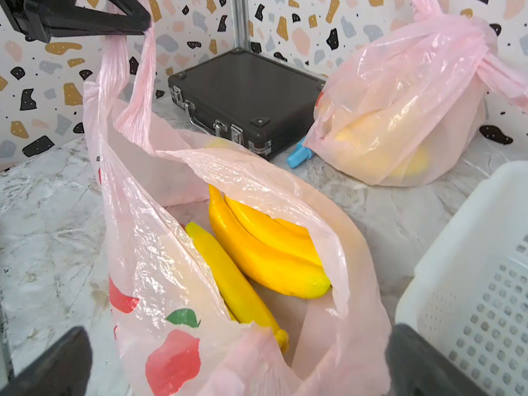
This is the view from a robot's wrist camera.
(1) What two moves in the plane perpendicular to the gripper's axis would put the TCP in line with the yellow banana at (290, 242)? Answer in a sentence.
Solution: It's 2.1 inches right and 5.1 inches down in the gripper's frame.
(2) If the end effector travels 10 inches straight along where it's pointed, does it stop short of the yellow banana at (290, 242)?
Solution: No
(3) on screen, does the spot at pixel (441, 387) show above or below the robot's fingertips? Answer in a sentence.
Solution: The spot at pixel (441, 387) appears below the robot's fingertips in the photo.
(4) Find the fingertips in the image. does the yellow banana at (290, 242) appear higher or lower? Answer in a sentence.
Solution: In the image, the yellow banana at (290, 242) appears higher than the fingertips.
